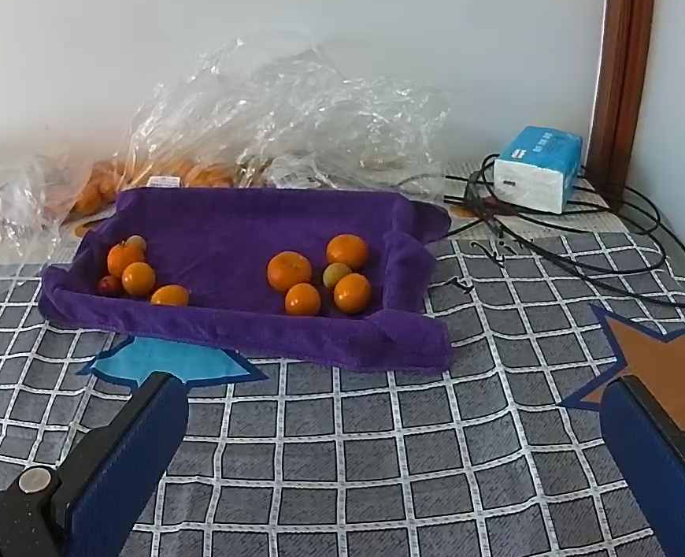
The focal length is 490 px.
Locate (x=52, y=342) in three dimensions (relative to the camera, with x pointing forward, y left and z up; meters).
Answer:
(0.416, 0.288, -0.068)

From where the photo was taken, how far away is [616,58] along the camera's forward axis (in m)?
0.55

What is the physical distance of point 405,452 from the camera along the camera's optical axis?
1.048 feet

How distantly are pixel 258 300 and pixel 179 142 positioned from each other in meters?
0.30

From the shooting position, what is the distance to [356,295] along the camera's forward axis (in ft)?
1.37

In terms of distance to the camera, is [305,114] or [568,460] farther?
[305,114]

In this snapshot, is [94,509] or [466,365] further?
[466,365]

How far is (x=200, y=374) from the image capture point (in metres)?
0.39

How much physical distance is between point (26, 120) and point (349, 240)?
58.6cm

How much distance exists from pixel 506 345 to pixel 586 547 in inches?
7.19

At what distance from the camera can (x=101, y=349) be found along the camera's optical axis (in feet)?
1.33

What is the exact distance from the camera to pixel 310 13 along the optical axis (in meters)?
0.56

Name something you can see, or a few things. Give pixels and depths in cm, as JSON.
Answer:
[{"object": "purple towel", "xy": [244, 222], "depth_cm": 55.2}]

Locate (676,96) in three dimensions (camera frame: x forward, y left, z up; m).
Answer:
(0.481, -0.425, 0.228)

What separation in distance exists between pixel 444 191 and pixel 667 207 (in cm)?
31.3

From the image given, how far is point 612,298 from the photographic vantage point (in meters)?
0.41

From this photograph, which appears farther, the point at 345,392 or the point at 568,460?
the point at 345,392

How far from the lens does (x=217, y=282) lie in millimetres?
472
